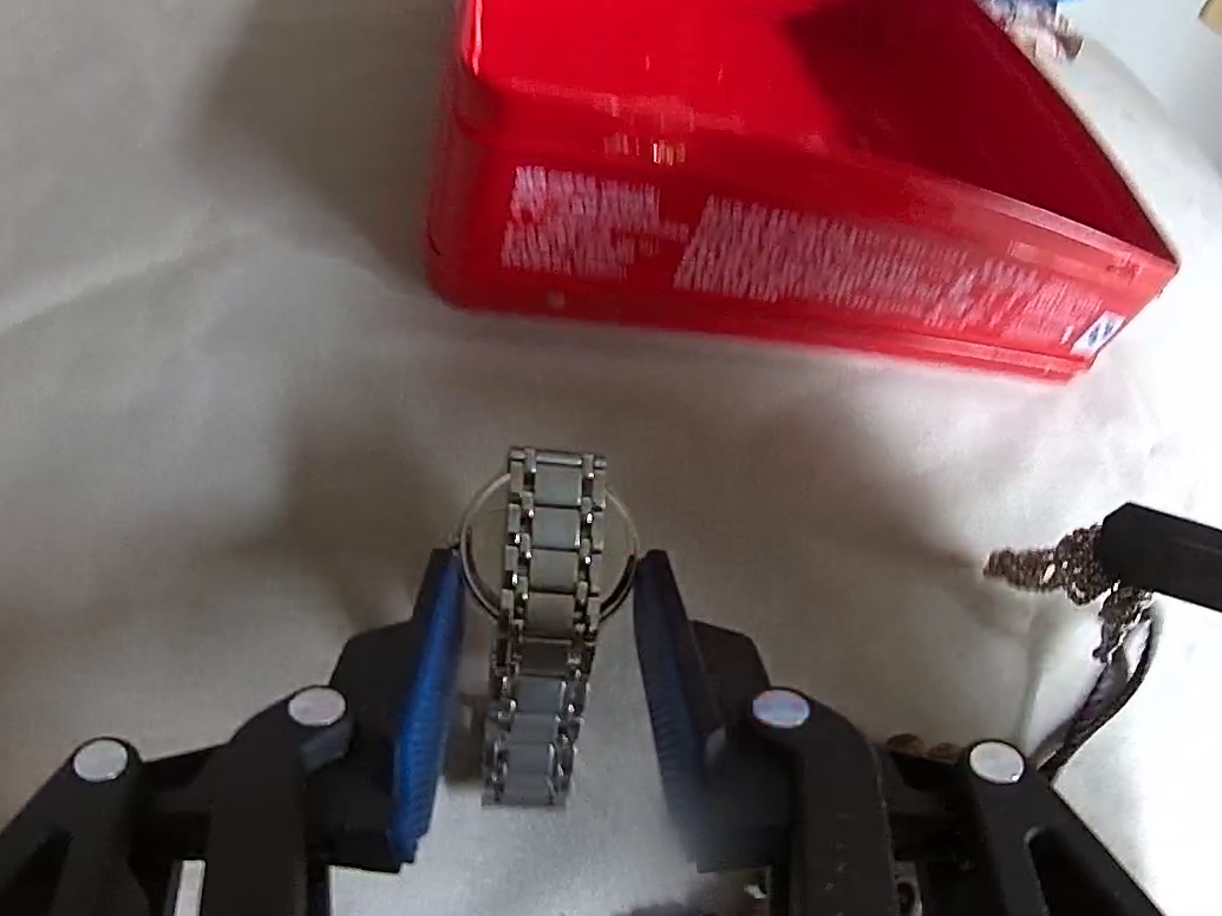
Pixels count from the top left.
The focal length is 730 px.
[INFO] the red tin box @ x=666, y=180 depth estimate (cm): 15
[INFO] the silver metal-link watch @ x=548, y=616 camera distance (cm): 11
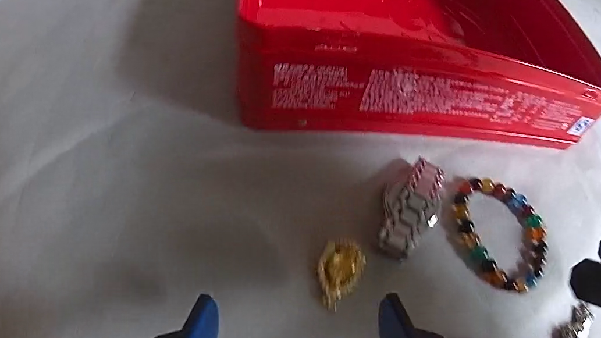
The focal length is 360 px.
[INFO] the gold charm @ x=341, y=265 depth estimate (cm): 16
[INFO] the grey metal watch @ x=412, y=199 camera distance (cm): 16
